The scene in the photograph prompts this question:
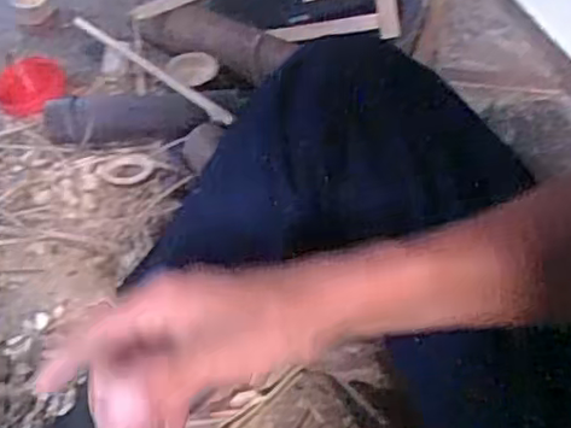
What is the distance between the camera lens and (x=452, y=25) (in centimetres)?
103.7

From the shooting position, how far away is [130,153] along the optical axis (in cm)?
92.0

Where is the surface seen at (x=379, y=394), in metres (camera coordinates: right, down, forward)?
(0.087, 0.173, 0.751)

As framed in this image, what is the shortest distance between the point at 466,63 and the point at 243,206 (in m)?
0.350

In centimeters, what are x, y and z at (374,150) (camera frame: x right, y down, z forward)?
(10.6, -7.9, 94.9)

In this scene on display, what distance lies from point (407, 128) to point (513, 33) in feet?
0.672

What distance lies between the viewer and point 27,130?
94.9 centimetres

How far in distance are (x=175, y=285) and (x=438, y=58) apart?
70.1 centimetres

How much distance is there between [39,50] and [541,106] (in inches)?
26.15

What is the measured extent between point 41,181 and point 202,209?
0.663 feet

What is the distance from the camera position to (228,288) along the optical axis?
0.394 meters

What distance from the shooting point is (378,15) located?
1042mm

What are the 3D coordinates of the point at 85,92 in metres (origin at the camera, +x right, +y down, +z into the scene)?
(-0.275, -0.167, 1.005)

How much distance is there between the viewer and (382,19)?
103.7 cm

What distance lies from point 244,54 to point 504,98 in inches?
12.76

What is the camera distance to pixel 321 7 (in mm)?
1027

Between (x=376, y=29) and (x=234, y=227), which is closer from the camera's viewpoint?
(x=234, y=227)

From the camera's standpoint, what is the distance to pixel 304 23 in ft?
3.320

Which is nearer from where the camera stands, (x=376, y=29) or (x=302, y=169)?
(x=302, y=169)

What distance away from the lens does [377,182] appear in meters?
0.951
